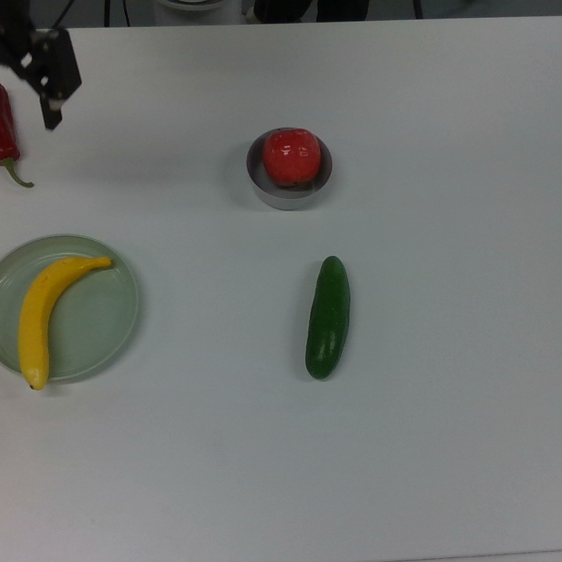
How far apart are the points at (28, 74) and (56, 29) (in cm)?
4.9
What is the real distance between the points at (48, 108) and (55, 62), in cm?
6.3
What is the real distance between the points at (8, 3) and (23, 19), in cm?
2.2
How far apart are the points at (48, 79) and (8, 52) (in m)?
0.047
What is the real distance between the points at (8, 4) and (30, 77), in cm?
6.8
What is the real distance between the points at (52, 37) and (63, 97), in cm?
5.6
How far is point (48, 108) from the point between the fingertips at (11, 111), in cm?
5.5
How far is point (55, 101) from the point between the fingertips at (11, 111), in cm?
6.4
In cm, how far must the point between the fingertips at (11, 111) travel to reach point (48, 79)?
6.4
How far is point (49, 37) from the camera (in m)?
0.591
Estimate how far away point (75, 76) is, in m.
0.632
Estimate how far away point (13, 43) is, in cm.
60.3
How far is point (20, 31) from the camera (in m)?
0.593
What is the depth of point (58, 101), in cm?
65.6
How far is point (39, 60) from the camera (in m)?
0.631
